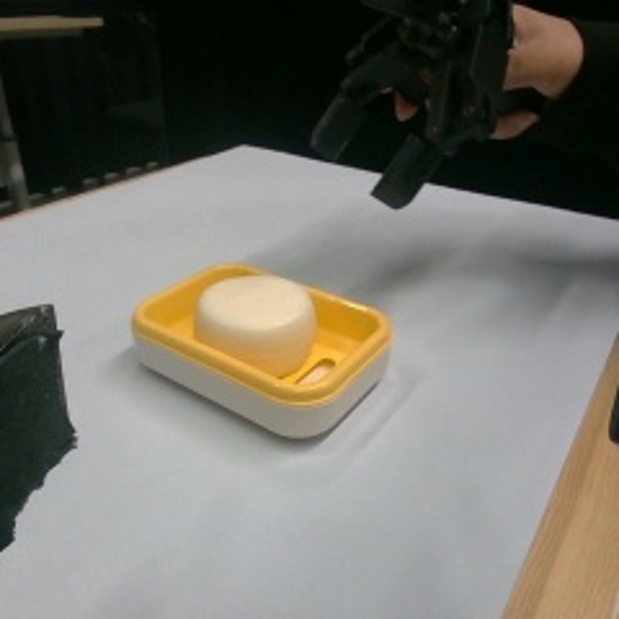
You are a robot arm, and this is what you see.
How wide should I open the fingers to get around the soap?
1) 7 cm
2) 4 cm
1
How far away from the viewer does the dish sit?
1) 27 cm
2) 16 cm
1
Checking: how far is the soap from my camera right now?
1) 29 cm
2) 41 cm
1
